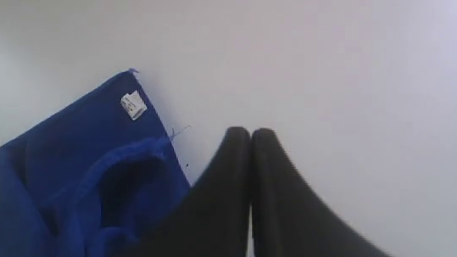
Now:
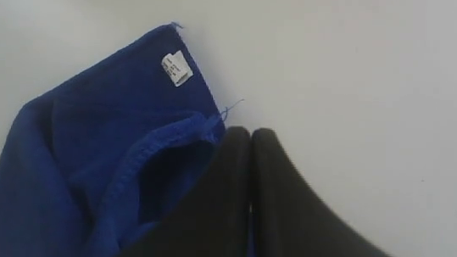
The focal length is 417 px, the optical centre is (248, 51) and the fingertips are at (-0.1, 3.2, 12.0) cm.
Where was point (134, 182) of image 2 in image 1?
[96, 190]
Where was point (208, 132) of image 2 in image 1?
[159, 151]
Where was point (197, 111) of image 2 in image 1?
[149, 137]
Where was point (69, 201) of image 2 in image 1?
[39, 219]
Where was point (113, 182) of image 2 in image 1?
[78, 189]
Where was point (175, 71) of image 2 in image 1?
[132, 107]
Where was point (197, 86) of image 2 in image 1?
[150, 117]
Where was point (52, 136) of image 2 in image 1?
[24, 170]
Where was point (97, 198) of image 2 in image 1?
[64, 204]
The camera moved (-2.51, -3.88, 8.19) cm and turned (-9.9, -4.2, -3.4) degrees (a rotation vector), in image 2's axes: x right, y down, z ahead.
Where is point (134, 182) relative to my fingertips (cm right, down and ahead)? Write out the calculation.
Same point in image 1: (96, 190)
Lens distortion: small
With the camera's turn undone = (96, 190) rotated by (9.9, 4.2, 3.4) degrees = (130, 104)
Disparity in y = 104 − 182 = -78 px
Pixels from centre = 104 − 51 = 53 px
Depth = (focal length × move down − pixels from centre × move ahead) ÷ disparity = (417 × (-3.88) − 53 × 8.19) ÷ (-78) = (-1617.96 − 434.07) ÷ (-78) = -2052.03 ÷ (-78) = 26.3 cm
Right of the camera = (x − centre x) × depth ÷ focal length = (134 − 248) × 26.3 ÷ 417 = -7.2 cm
Down from the camera = (y − centre y) × depth ÷ focal length = (182 − 51) × 26.3 ÷ 417 = 8.3 cm
Offset = (right, down, depth) − fingertips = (-7.2, 8.3, 26.3) − (-0.1, 3.2, 12.0) = (-7.1, 5.1, 14.3) cm
Between the fingers? no
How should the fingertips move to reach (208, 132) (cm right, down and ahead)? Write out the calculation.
Same point in image 1: (159, 151)
Lens distortion: small
With the camera's turn undone = (159, 151) rotated by (9.9, 4.2, 3.4) degrees = (189, 72)
Disparity in y = 72 − 132 = -60 px
Pixels from centre = 72 − 51 = 21 px
Depth = (focal length × move down − pixels from centre × move ahead) ÷ disparity = (417 × (-3.88) − 21 × 8.19) ÷ (-60) = (-1617.96 − 171.99) ÷ (-60) = -1789.95 ÷ (-60) = 29.8 cm
Right of the camera = (x − centre x) × depth ÷ focal length = (208 − 248) × 29.8 ÷ 417 = -2.9 cm
Down from the camera = (y − centre y) × depth ÷ focal length = (132 − 51) × 29.8 ÷ 417 = 5.8 cm
Offset = (right, down, depth) − fingertips = (-2.9, 5.8, 29.8) − (-0.1, 3.2, 12.0) = (-2.8, 2.6, 17.8) cm
Between the fingers? no
